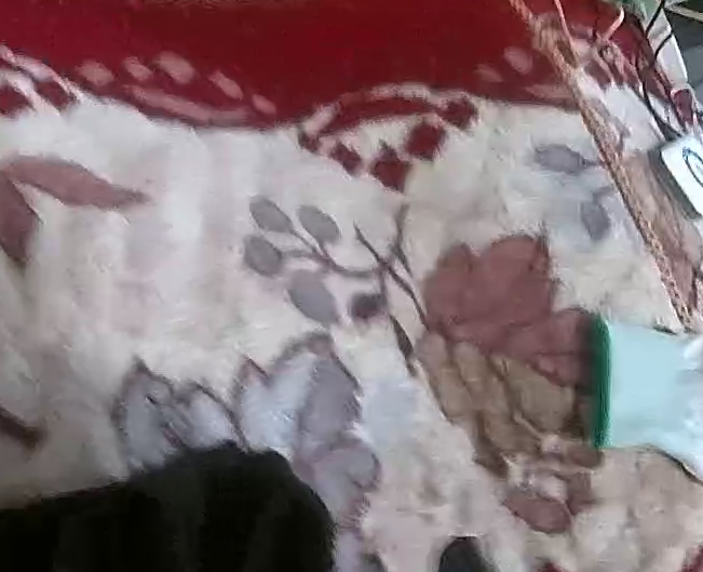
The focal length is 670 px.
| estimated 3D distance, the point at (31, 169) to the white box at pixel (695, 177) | 466 mm |
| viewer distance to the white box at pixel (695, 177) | 477 mm |
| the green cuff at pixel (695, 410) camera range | 334 mm |
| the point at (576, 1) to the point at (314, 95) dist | 269 mm |
